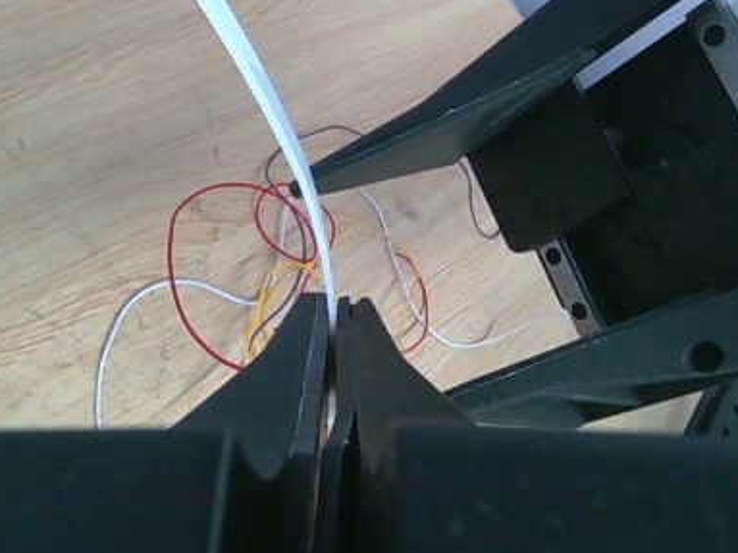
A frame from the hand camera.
Prompt: Could you work out the distance between the spot at (717, 153) and the spot at (436, 395) (inches)?
Response: 6.0

Prompt: how far between the spot at (432, 361) and the spot at (58, 205)
(Unit: inches)
Response: 9.9

Prompt: Find which of the spot at (436, 395) and the spot at (432, 361) lies farther from the camera.
Response: spot at (432, 361)

Prompt: Which of the two, the spot at (58, 205) or the spot at (288, 14), is further from the camera?
Response: spot at (288, 14)

